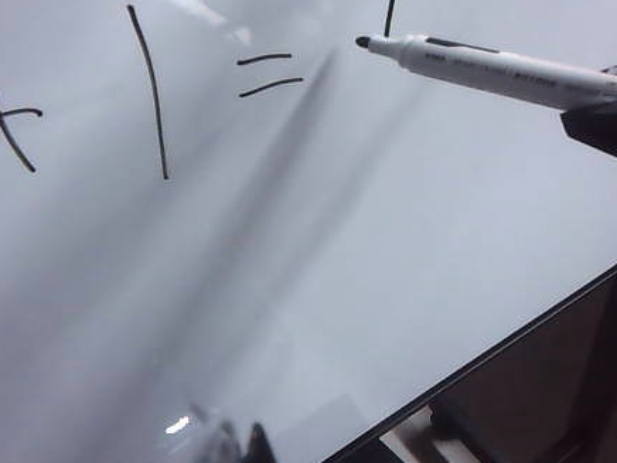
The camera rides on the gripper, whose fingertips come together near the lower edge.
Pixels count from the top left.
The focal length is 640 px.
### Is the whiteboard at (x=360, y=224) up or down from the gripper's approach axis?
down

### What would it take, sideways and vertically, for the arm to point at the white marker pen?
9.4 cm to the right, 0.4 cm up

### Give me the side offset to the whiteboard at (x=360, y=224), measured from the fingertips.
3.9 cm to the right

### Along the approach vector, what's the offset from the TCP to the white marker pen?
14.8 cm

